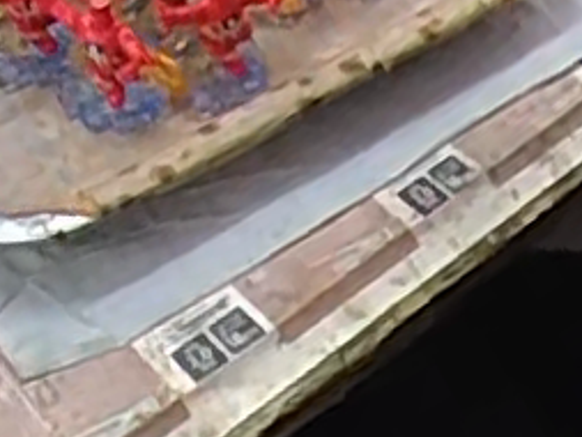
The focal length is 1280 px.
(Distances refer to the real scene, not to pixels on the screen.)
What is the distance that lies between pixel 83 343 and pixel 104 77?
93 millimetres

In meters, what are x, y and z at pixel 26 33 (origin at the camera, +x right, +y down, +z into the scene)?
(-0.092, -0.064, 0.439)

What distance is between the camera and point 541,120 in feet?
1.481

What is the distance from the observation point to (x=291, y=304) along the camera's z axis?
0.394m

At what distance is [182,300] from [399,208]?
0.079m

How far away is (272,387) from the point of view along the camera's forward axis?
385 millimetres

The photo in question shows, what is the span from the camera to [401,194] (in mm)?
424

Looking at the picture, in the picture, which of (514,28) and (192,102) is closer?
(192,102)

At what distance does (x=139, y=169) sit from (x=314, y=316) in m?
0.070

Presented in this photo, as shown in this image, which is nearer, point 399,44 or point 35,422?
point 35,422

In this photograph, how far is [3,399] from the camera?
368 millimetres

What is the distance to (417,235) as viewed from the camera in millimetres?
417

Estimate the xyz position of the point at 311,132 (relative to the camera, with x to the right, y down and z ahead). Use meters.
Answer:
(0.007, -0.029, 0.433)

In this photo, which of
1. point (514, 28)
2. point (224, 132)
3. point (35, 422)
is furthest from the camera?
point (514, 28)

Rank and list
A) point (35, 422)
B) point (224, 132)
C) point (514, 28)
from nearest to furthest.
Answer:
point (35, 422) < point (224, 132) < point (514, 28)

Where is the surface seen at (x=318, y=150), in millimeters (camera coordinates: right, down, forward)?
(9, -23, 431)

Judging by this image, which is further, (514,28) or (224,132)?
(514,28)

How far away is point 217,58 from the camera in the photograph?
0.431 metres

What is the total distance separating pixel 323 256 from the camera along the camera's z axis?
1.333ft

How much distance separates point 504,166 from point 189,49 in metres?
0.114

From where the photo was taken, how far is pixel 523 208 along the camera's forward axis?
43.5cm

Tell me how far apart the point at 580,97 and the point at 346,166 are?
0.310 feet

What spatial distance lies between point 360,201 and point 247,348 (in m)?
0.068
